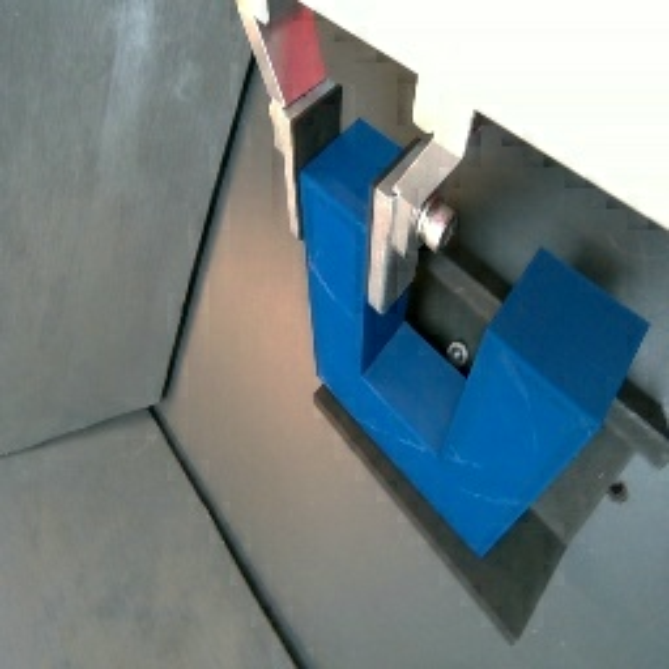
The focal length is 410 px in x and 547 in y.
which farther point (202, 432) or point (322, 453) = Point (202, 432).
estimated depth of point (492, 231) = 19.1 centimeters.
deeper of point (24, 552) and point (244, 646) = Point (24, 552).
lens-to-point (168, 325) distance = 33.0 centimeters.
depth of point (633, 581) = 16.7 centimeters.
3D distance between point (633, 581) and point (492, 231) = 12.6 centimeters.
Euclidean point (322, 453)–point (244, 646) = 12.3 centimeters.
